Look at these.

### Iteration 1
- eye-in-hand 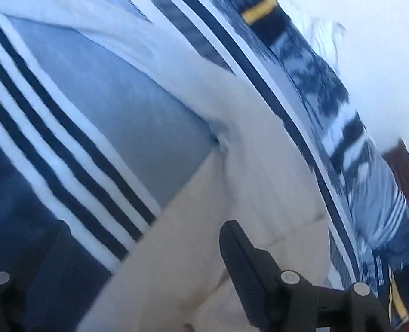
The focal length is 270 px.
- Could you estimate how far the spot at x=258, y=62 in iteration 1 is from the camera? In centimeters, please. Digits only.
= 74.7

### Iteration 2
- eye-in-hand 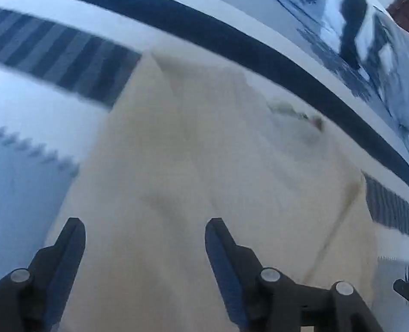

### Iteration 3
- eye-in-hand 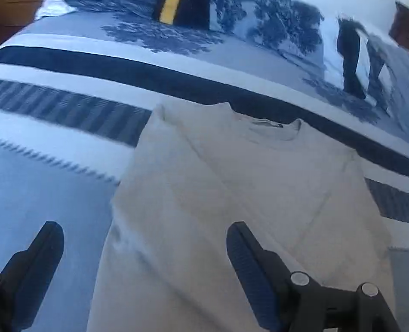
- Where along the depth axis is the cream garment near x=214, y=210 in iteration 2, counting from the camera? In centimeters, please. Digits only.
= 23.7
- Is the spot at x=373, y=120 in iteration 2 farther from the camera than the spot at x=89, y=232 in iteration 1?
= yes
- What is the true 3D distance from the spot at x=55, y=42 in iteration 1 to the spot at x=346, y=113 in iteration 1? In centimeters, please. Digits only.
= 109.5
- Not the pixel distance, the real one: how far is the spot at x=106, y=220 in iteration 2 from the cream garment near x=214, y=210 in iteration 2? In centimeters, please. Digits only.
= 9.9
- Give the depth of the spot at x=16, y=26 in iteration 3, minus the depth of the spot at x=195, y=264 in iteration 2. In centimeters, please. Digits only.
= 124.6
